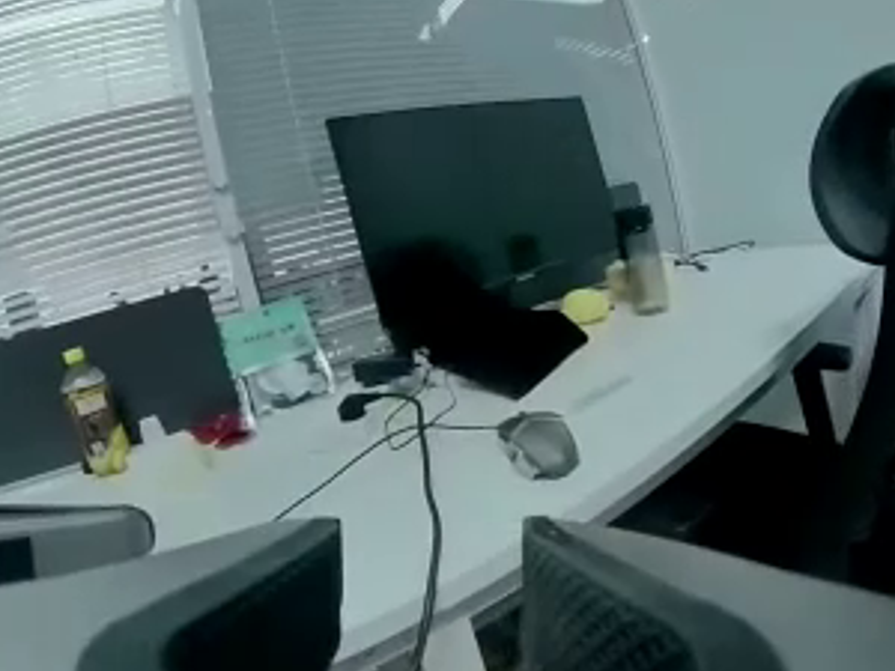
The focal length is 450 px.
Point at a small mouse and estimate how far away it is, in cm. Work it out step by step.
Pixel: (538, 445)
Edge pixels: (502, 445), (577, 445)
Span in pixels = 577 - 502 = 75 px
Real span ≈ 6.8 cm
Distance = focal length * real span / span in pixels = 450 * 6.8 / 75 = 40.8 cm
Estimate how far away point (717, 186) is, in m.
1.19
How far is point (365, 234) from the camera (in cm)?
72.0
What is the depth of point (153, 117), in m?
0.73
